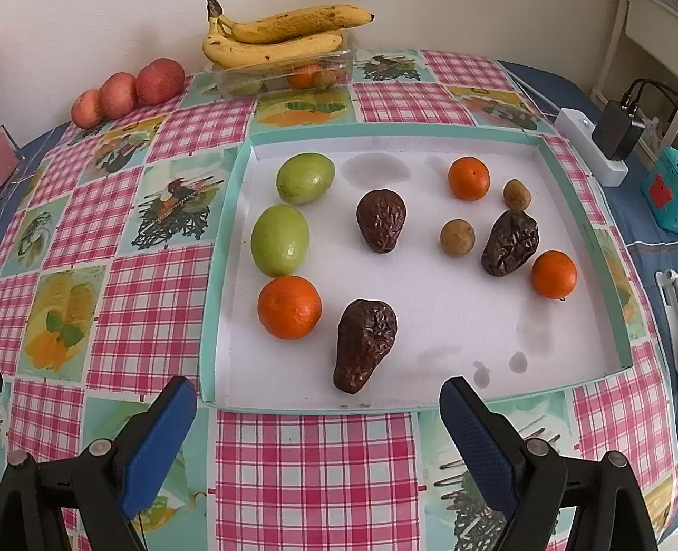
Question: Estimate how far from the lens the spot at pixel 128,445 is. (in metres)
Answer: 0.062 m

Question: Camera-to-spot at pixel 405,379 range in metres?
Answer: 0.184 m

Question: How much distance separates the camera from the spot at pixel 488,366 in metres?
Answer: 0.184 m

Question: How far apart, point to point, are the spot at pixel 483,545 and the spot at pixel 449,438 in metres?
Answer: 0.077 m

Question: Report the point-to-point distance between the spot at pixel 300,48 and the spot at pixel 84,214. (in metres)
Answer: 0.307 m

